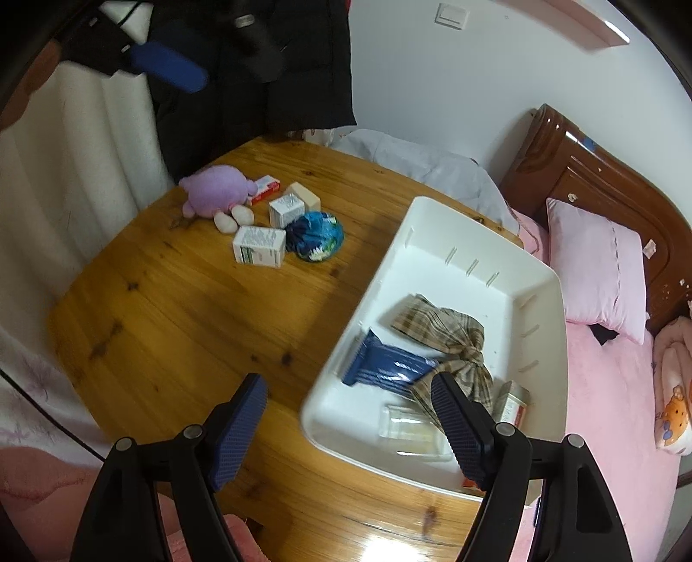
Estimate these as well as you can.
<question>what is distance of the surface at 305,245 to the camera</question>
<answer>About 322 mm</answer>
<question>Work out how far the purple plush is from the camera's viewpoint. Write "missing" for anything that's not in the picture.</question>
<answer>About 329 mm</answer>
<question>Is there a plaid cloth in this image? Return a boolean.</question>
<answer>True</answer>
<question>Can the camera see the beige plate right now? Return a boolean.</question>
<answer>False</answer>
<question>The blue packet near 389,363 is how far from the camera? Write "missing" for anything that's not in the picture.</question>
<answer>About 240 mm</answer>
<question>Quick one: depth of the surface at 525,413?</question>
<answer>About 230 mm</answer>
